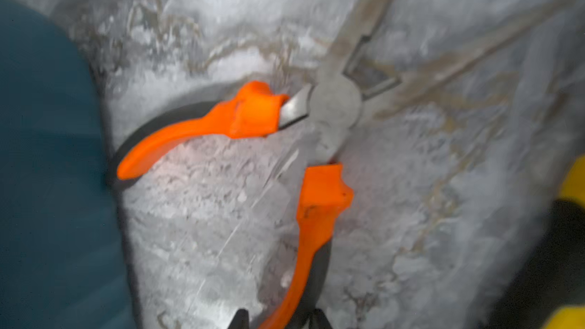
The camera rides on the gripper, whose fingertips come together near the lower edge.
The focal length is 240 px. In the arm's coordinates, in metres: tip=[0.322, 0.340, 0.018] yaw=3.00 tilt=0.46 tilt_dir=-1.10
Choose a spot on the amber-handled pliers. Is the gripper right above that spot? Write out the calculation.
Amber-handled pliers: pixel (234, 120)
Where the gripper would land: (283, 323)
Error right in the picture ≈ -0.017 m
Error up in the picture ≈ 0.074 m
Picture right, in the arm's axes = (cos(yaw), sin(yaw)) = (cos(3.00), sin(3.00)) = (-0.990, 0.141)
Picture up, in the arm's axes = (-sin(yaw), cos(yaw)) = (-0.141, -0.990)
Move = error right * picture right + error up * picture up = -0.017 * (-0.990, 0.141) + 0.074 * (-0.141, -0.990) = (0.006, -0.076) m
Target = tip + move = (0.322, 0.340) + (0.006, -0.076) = (0.328, 0.264) m
Distance to move = sqrt(0.006^2 + (-0.076)^2) = 0.076 m
Lined up (within 0.02 m)? 0.076 >= 0.02, so no
